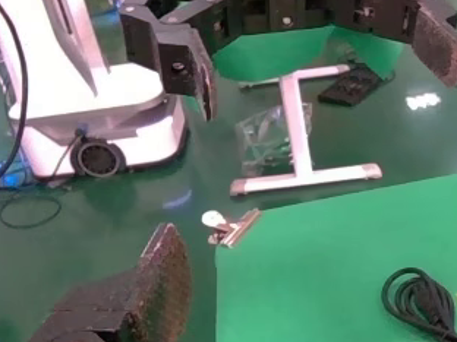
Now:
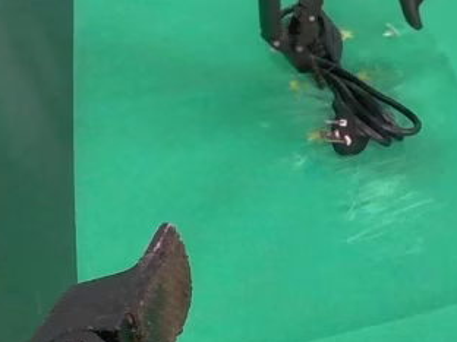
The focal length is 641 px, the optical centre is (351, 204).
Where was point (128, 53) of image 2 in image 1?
[264, 322]
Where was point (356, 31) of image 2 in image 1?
out of view
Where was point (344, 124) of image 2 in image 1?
out of view
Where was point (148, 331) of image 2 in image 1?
on the gripper
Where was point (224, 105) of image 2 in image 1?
out of view
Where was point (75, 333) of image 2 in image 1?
on the gripper
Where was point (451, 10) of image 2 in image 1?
out of view
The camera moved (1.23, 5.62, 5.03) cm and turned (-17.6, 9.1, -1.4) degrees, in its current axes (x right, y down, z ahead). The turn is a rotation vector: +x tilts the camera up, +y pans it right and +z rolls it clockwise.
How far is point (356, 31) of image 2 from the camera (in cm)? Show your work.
Same point in image 1: out of view, so can't triangulate
Depth ≈ 61.7 cm
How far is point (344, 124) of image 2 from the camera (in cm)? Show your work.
Same point in image 1: out of view, so can't triangulate
Depth ≈ 51.6 cm
